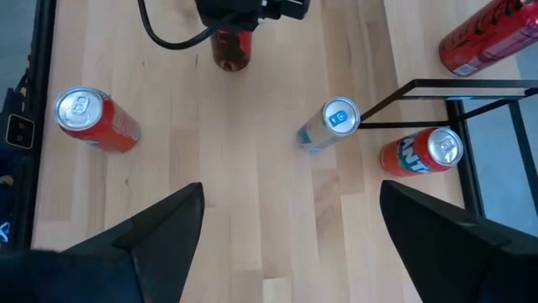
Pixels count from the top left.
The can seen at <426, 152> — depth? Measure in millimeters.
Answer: 380
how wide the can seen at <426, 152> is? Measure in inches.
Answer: 2.5
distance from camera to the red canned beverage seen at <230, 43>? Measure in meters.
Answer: 0.402
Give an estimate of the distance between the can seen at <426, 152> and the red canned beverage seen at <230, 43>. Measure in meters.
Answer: 0.321
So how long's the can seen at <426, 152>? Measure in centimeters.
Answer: 12.5
